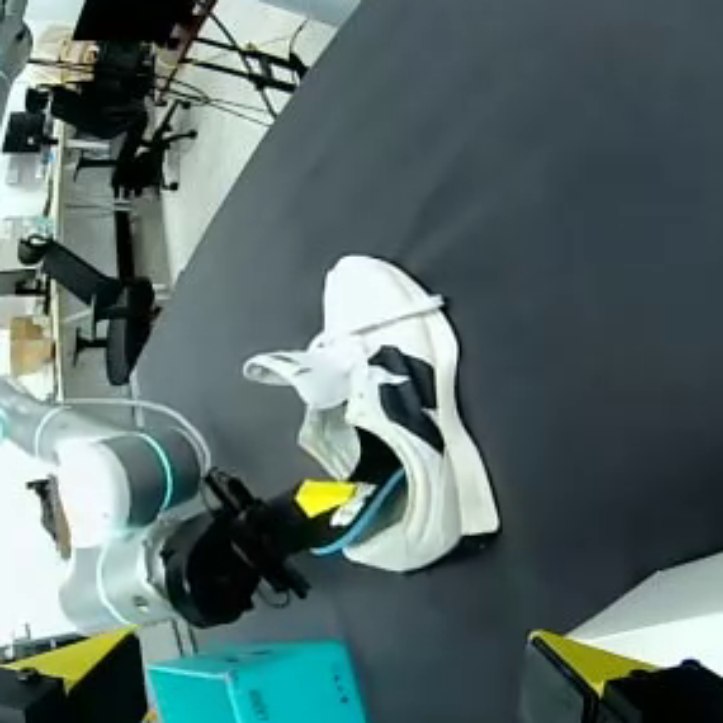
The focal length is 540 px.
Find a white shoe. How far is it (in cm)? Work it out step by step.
Position in the image: (376, 376)
Opposite edges: (311, 455), (454, 374)
Span in the image = √((454 - 311)² + (455 - 374)²) = 164 px
Real span ≈ 13.9 cm
Depth = focal length × real span / span in the image = 540 × 13.9 / 164 = 45.8 cm
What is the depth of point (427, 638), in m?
0.494
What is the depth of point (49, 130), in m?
3.543
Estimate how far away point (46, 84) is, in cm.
238.4
